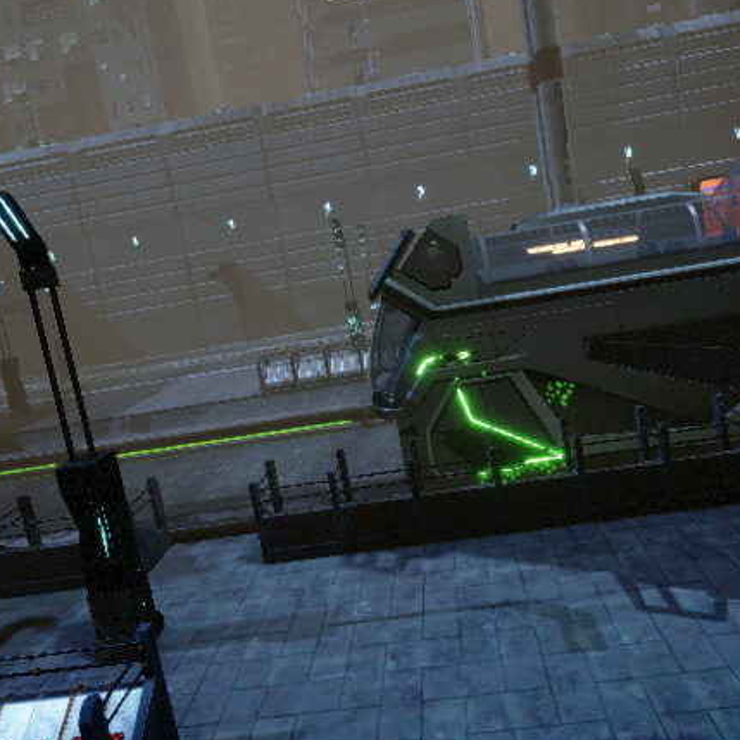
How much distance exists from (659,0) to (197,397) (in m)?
42.5

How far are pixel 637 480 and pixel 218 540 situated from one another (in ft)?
22.3

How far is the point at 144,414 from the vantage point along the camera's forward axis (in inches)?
811

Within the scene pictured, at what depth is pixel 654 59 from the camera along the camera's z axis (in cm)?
2883

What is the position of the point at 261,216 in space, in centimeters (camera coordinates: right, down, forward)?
(-656, -942, 3307)

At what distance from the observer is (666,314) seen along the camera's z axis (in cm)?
862

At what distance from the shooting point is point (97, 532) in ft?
24.0

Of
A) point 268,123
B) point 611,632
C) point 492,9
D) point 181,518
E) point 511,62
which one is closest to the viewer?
point 611,632

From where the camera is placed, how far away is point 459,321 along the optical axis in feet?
29.8

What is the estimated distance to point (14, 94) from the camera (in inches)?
1843

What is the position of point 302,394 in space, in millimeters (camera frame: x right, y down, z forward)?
(-2320, 756, 19725)

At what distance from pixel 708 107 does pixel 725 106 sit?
0.94 meters

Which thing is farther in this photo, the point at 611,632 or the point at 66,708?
the point at 611,632

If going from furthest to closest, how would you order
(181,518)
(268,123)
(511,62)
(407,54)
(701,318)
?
(407,54), (268,123), (511,62), (181,518), (701,318)

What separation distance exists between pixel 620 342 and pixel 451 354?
2.79 meters

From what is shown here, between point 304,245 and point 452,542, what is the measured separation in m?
27.1

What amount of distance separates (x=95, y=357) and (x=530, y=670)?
3618 cm

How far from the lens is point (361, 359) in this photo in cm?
1927

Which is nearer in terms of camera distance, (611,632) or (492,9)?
(611,632)

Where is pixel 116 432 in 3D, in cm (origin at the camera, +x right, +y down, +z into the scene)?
(-900, 210, 2058)

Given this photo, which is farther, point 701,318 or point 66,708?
point 701,318

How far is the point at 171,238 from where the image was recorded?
34.0 meters

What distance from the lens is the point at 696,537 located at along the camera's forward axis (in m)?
7.30
